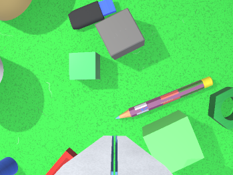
the plug near (x=91, y=13) camera depth (centimetres) = 22.6
greater camera distance (pixel (x=0, y=99), the block near (x=84, y=65)) = pixel (x=0, y=99)
depth of the pencil near (x=167, y=98) (centimetres) = 22.3
sensor-to-pixel (x=112, y=116) distance (centimetres) = 23.9
est. distance the block near (x=84, y=65) to the plug near (x=91, y=13) (centimetres) = 5.9
